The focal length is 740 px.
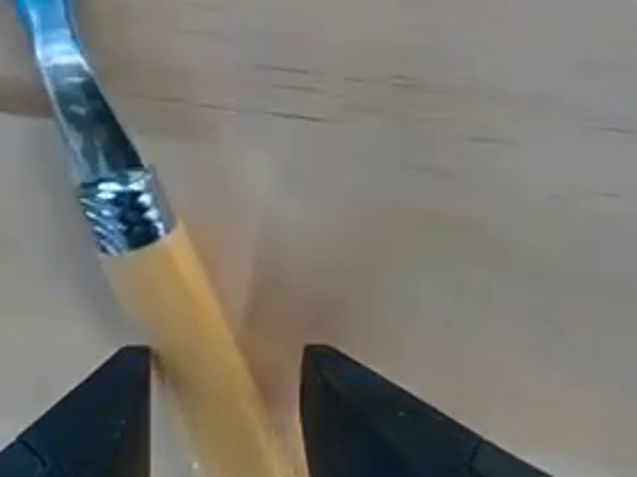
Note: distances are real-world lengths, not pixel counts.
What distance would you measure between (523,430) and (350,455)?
0.158 feet

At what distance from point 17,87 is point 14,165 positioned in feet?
0.040

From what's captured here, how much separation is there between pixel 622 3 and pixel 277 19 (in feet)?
0.125

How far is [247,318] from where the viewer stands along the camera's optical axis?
11.5 cm

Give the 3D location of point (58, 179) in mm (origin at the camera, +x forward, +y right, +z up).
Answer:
(104, -38, 9)

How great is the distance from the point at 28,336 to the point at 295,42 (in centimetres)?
6.7

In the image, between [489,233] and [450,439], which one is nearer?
[450,439]

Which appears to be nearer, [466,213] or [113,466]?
[113,466]

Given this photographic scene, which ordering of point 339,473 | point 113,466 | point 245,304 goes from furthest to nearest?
point 245,304 → point 339,473 → point 113,466

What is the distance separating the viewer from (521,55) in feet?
0.308

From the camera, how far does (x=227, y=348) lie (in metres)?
0.112

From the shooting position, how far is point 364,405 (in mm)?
86

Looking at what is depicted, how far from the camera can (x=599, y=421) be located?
123 mm

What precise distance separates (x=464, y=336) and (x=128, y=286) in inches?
1.97

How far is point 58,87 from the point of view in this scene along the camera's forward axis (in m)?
0.092

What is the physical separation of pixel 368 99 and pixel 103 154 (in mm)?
35

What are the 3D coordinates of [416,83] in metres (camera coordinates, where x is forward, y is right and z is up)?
(0.096, 0.011, 0.019)

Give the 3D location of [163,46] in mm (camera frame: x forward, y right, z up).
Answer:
(94, -20, 25)

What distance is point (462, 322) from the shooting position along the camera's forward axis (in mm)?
114

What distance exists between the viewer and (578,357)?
11.7 centimetres

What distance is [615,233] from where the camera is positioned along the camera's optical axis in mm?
106

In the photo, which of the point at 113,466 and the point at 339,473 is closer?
the point at 113,466

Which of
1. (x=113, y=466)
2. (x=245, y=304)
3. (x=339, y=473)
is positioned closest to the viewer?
(x=113, y=466)
